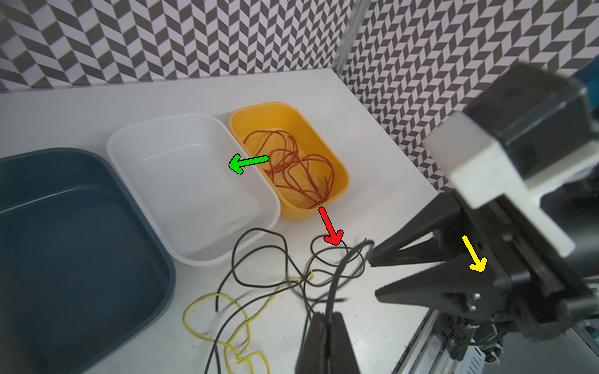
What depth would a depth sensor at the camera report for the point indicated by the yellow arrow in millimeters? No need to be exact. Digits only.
121
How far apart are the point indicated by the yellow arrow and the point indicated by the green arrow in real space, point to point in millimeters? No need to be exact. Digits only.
406
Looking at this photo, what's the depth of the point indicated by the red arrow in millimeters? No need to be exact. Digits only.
444
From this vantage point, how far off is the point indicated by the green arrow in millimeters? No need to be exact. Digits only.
410
